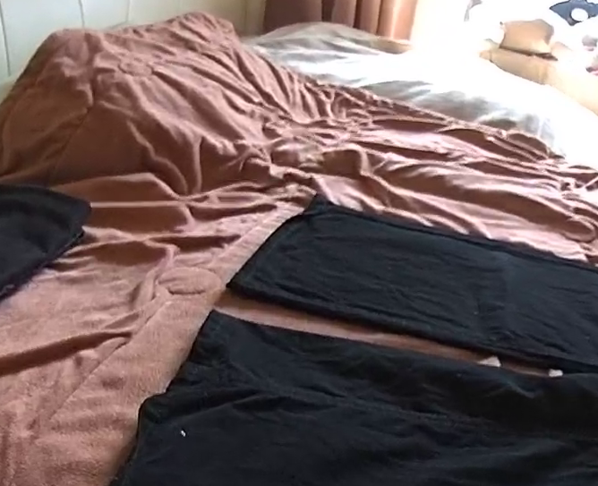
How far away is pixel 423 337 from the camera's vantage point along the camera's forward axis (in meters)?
0.416

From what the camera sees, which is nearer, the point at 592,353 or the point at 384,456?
the point at 384,456

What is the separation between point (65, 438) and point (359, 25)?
1.644 metres

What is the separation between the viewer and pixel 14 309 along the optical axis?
0.419 metres

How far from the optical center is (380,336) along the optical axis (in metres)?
0.415

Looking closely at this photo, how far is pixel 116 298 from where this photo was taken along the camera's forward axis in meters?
0.447

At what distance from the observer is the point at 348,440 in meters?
0.298

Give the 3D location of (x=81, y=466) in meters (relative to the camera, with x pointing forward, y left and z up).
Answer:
(0.273, 0.127, -0.112)

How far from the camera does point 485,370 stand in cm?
35.6

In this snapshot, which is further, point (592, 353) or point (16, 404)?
point (592, 353)

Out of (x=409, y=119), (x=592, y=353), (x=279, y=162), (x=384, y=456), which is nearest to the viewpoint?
(x=384, y=456)

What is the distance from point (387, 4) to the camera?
5.407 ft

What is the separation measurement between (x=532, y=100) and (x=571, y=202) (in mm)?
531

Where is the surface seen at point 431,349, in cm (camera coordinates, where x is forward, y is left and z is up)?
(40.5, -10.1, -8.1)

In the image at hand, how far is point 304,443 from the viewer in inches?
11.54

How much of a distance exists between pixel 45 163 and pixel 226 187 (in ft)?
0.786

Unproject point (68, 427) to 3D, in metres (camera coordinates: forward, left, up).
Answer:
(0.299, 0.144, -0.099)

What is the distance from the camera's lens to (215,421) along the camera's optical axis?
303 mm

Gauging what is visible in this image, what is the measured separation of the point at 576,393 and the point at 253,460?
0.730 ft

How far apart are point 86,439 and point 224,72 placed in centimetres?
75.7

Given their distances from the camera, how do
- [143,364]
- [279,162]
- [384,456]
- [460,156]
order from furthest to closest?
[460,156]
[279,162]
[143,364]
[384,456]

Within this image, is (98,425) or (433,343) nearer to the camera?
(98,425)

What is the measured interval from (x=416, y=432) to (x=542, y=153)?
2.823 ft
